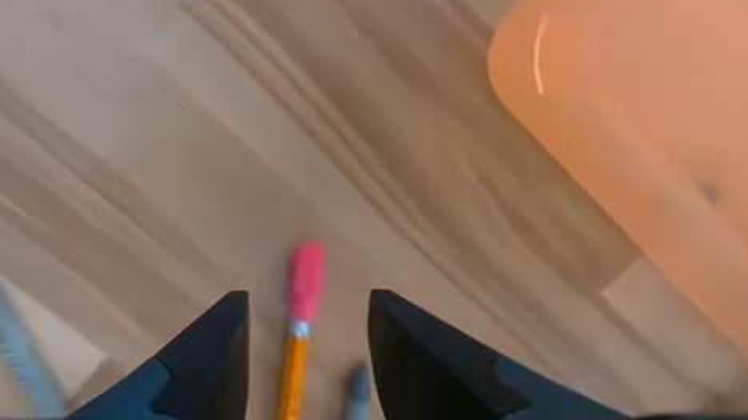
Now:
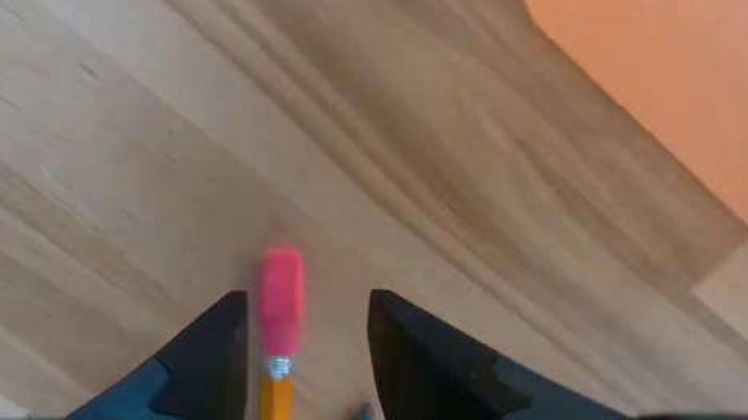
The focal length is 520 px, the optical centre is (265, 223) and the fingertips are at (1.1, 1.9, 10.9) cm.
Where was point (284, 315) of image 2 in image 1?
[308, 292]
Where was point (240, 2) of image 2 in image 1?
[291, 65]
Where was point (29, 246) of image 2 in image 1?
[125, 231]
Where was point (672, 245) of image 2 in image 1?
[586, 258]
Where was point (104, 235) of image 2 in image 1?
[179, 226]
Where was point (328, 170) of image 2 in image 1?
[345, 187]
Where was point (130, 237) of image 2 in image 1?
[196, 228]
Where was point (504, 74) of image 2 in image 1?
[476, 131]
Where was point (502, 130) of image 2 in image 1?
[472, 169]
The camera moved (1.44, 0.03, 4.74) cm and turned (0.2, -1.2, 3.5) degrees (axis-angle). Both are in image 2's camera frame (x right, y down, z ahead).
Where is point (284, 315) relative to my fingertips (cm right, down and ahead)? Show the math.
Same point in image 1: (308, 292)
Lens distortion: small
Without the rotation = (308, 292) rotated by (-0.2, 1.2, -3.5) degrees = (323, 291)
Parallax in x = 323 - 284 = 39 px
Pixels from centre = 323 - 265 = 58 px
Depth = (focal length * move right - pixels from centre * move ahead) / parallax = (520 * 1.44 - 58 * 4.74) / 39 = (748.8 - 274.92) / 39 = 473.88 / 39 = 12.2 cm
Right of the camera = (x - centre x) * depth / focal length = (284 - 265) * 12.2 / 520 = 0.4 cm
Down from the camera = (y - centre y) * depth / focal length = (315 - 223) * 12.2 / 520 = 2.2 cm
Offset = (right, down, depth) - fingertips = (0.4, 2.2, 12.2) - (1.1, 1.9, 10.9) = (-0.7, 0.3, 1.3) cm
Would closing now pinch that exact spot? maybe
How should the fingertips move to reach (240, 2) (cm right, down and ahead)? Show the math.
Same point in image 1: (291, 65)
Lens distortion: small
Without the rotation = (291, 65) rotated by (-0.2, 1.2, -3.5) degrees = (292, 65)
Parallax in y = 65 - 2 = 63 px
Pixels from centre = 65 - 223 = -158 px
Depth = (focal length * move down - pixels from centre * move ahead) / parallax = (520 * 0.03 - (-158) * 4.74) / 63 = (15.6 - (-748.92)) / 63 = 764.52 / 63 = 12.1 cm
Right of the camera = (x - centre x) * depth / focal length = (240 - 265) * 12.1 / 520 = -0.6 cm
Down from the camera = (y - centre y) * depth / focal length = (2 - 223) * 12.1 / 520 = -5.1 cm
Offset = (right, down, depth) - fingertips = (-0.6, -5.1, 12.1) - (1.1, 1.9, 10.9) = (-1.7, -7.0, 1.2) cm
Would closing now pinch that exact spot? no
